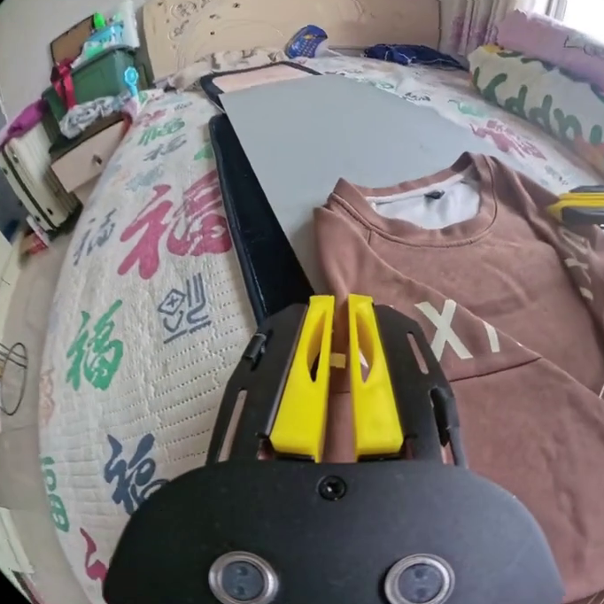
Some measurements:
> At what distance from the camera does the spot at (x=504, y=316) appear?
0.172 meters
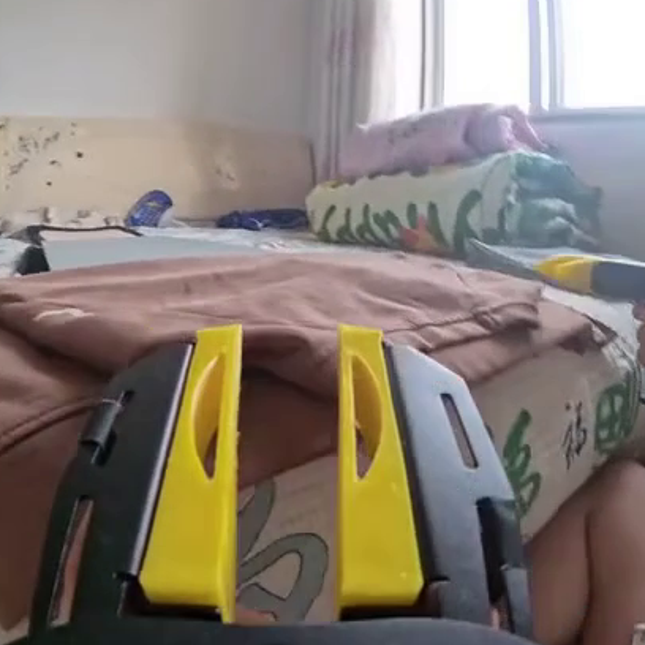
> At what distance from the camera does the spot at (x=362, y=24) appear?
2.204 meters
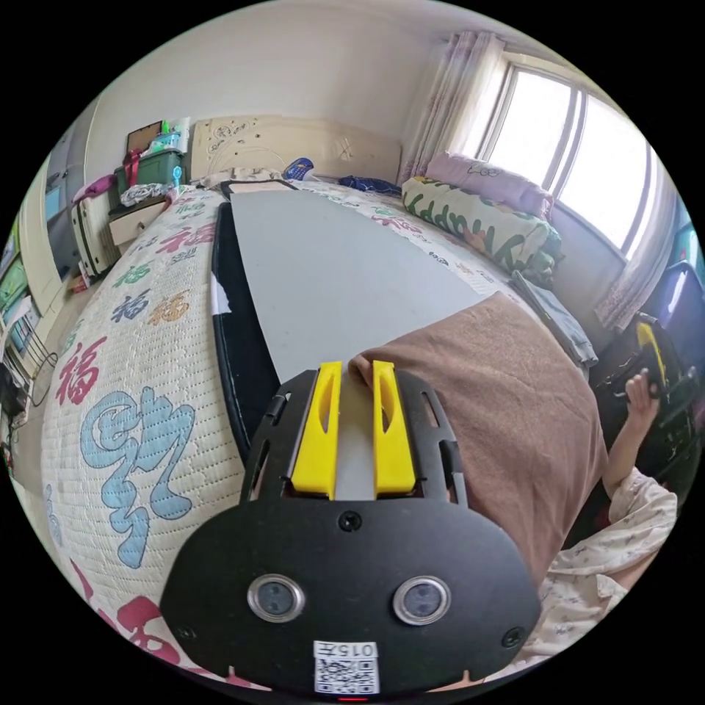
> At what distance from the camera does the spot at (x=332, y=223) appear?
0.528 meters
